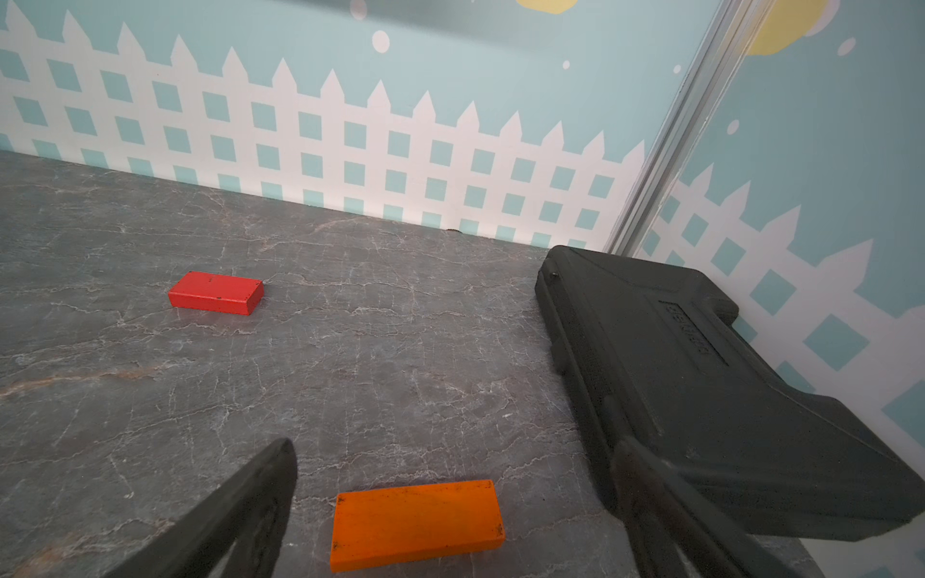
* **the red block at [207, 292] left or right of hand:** Left.
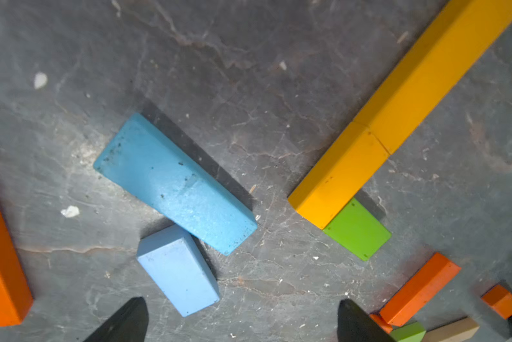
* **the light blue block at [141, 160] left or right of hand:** Left.
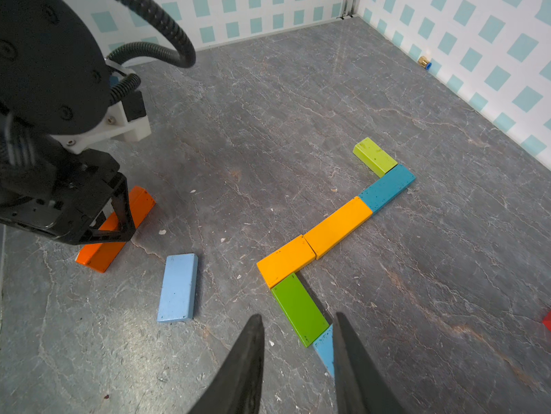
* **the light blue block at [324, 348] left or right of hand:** Right.
